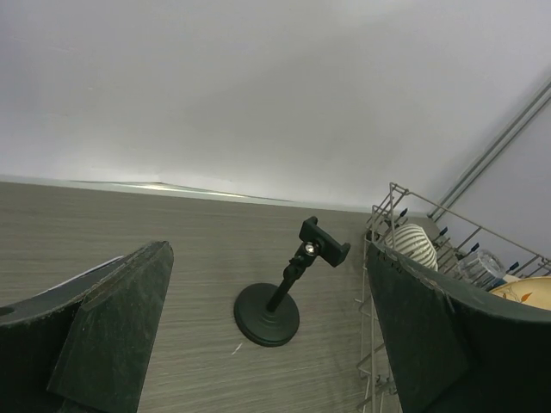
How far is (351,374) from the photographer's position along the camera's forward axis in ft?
1.76

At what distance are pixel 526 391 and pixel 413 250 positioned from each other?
0.62 meters

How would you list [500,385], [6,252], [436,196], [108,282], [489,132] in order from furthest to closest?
1. [436,196]
2. [489,132]
3. [6,252]
4. [108,282]
5. [500,385]

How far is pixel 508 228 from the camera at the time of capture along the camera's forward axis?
86.1 centimetres

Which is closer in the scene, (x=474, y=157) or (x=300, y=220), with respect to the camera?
(x=300, y=220)

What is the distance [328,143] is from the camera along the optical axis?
2.493ft

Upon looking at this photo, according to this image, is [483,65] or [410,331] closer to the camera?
[410,331]

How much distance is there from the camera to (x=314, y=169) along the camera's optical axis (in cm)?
80.4

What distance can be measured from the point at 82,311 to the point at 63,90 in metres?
0.59

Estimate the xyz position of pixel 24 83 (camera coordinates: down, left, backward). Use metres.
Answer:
(-0.195, 0.392, -0.521)

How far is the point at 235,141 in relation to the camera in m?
0.70

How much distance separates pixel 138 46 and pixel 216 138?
8.48 inches

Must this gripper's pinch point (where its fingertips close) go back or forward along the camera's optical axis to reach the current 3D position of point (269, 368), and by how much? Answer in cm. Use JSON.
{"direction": "forward", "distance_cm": 34.7}

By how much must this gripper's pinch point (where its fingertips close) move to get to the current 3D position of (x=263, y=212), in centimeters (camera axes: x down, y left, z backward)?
(-1.0, 2.6, -60.1)

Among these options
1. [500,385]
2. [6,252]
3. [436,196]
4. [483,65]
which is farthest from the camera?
[436,196]

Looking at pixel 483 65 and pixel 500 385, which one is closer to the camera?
pixel 500 385

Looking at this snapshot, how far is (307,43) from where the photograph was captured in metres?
0.59

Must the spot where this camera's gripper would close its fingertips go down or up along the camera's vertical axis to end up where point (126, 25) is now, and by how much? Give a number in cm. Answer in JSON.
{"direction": "up", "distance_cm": 29.3}

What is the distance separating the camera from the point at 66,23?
18.92 inches

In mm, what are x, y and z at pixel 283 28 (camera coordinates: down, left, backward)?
(-300, -12, -561)

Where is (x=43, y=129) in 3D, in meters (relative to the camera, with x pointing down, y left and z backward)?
(-0.137, 0.403, -0.579)

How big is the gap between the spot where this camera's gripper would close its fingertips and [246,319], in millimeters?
411

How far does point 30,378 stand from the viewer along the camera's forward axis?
63mm

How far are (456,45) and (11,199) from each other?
0.86 m

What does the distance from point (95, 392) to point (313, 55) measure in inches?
24.56

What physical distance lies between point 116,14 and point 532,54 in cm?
83.0

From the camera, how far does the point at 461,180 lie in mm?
970
